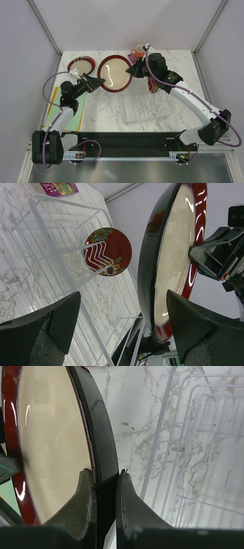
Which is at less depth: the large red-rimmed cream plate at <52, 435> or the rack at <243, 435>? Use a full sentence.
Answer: Comparing the large red-rimmed cream plate at <52, 435> with the rack at <243, 435>, the nearer to the camera is the large red-rimmed cream plate.
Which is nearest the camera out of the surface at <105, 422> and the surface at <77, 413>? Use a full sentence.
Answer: From the camera's viewpoint, the closer of the surface at <105, 422> and the surface at <77, 413> is the surface at <105, 422>.
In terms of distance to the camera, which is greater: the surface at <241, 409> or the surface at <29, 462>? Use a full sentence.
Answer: In this photo, of the surface at <241, 409> and the surface at <29, 462>, the more distant one is the surface at <241, 409>.
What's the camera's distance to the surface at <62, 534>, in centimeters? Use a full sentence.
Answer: The camera depth at the surface at <62, 534> is 4.0 cm.
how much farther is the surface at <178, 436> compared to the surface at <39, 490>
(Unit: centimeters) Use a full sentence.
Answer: Depth-wise, the surface at <178, 436> exceeds the surface at <39, 490> by 20.0 cm.
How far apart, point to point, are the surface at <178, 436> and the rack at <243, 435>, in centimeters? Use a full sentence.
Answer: The rack at <243, 435> lies at a distance from the surface at <178, 436> of about 10.3 cm.
